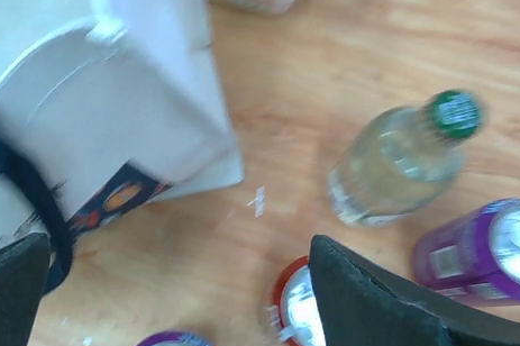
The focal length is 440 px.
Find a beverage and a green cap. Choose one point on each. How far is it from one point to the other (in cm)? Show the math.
Beverage: pixel (403, 161), depth ≈ 25.6 cm
Green cap: pixel (455, 110), depth ≈ 21.6 cm
Gap across the image ≈ 2.4 cm
Depth gap = 25.6 - 21.6 = 4.0 cm
Distance = sqrt(gap across the image^2 + depth gap^2) = sqrt(2.4^2 + 4.0^2) = 4.7 cm
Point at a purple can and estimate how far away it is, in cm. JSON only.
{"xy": [495, 256], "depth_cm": 25.2}
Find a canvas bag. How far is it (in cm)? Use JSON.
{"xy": [108, 99], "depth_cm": 19.5}
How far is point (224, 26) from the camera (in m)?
0.43
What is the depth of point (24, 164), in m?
0.18
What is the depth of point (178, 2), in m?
0.27
